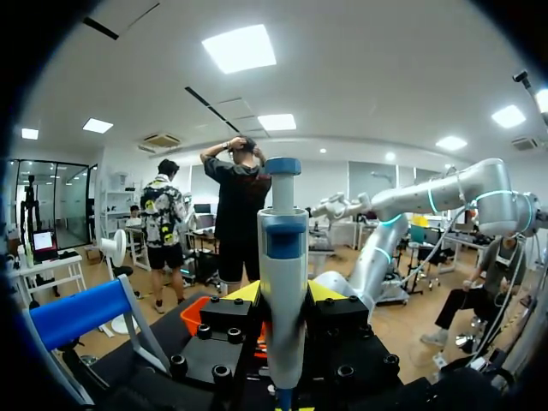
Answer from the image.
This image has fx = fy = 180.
the spot at (194, 112) z-depth (metres): 2.33
sensor-to-spot at (157, 114) distance (metres): 2.09
distance camera to the spot at (361, 96) (metres): 1.88
